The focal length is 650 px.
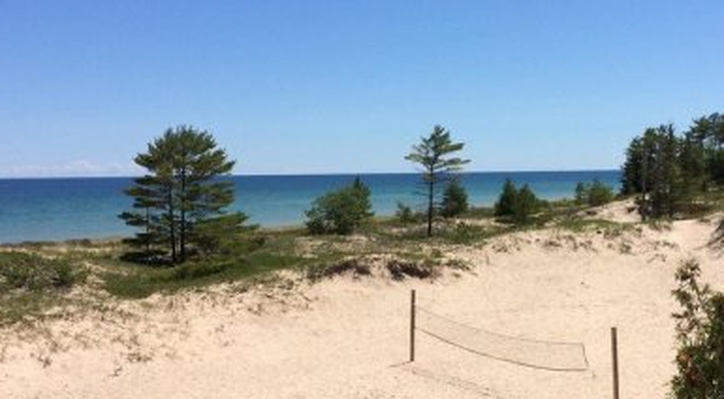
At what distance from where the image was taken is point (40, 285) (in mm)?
28267

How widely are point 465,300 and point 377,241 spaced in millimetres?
15511

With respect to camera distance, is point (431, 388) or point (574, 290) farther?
point (574, 290)

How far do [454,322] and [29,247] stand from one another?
1377 inches

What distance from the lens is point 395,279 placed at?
28.5 meters

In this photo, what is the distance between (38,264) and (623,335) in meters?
25.2

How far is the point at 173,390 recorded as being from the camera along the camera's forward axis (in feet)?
59.5

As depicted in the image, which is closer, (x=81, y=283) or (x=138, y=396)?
(x=138, y=396)

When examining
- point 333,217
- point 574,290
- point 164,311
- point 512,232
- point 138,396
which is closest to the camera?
point 138,396

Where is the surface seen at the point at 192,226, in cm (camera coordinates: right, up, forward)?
(-1005, -168, 4020)

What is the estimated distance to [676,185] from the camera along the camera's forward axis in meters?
49.9

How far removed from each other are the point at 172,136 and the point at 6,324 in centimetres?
2073

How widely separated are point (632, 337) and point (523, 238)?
10494 millimetres

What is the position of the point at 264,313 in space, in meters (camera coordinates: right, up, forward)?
(-3.60, -4.26, 24.59)

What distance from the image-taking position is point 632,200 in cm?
6009

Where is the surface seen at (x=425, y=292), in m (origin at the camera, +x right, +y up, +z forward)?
(2.79, -4.04, 27.90)

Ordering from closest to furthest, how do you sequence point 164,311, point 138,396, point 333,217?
point 138,396, point 164,311, point 333,217

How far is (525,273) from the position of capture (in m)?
30.1

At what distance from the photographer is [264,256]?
3255 centimetres

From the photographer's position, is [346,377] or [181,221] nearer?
[346,377]

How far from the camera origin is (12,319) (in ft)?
70.6

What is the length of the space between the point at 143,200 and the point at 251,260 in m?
11.2

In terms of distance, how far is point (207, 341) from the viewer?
2214 cm
